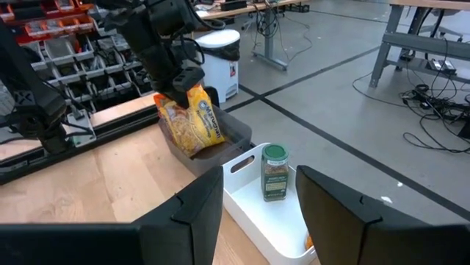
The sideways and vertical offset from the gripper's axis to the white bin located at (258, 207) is 31 millimeters right and 225 millimeters down.
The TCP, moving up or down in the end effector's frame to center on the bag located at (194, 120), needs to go 102 millimeters down.
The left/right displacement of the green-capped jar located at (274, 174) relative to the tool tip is 53 millimeters right.
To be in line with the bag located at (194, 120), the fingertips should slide 105 millimeters left.
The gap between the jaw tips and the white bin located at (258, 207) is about 350 millimeters.
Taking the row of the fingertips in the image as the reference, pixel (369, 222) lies below it.
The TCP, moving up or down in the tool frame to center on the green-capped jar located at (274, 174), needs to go 150 millimeters down.
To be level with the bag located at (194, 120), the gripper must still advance 412 millimeters.
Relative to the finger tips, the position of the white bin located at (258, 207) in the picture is lower.
